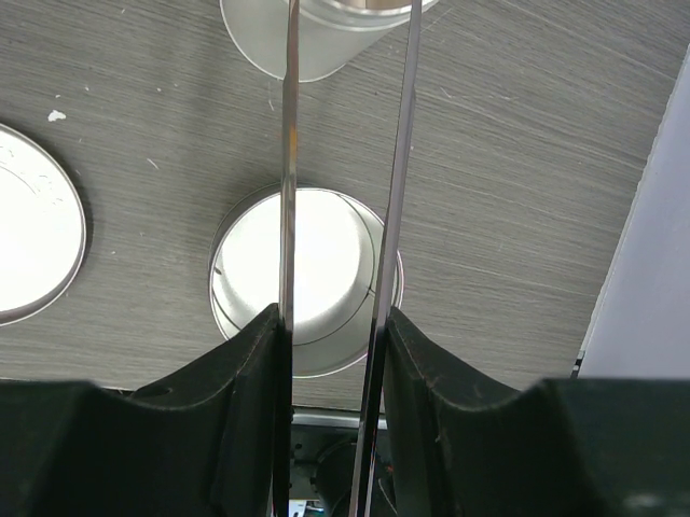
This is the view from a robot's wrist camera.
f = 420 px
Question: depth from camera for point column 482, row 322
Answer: Approx. 16.2 inches.

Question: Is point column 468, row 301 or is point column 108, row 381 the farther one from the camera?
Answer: Point column 468, row 301.

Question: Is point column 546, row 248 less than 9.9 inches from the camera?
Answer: No.

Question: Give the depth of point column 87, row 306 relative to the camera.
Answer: Approx. 12.1 inches.

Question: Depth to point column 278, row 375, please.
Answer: Approx. 4.9 inches.

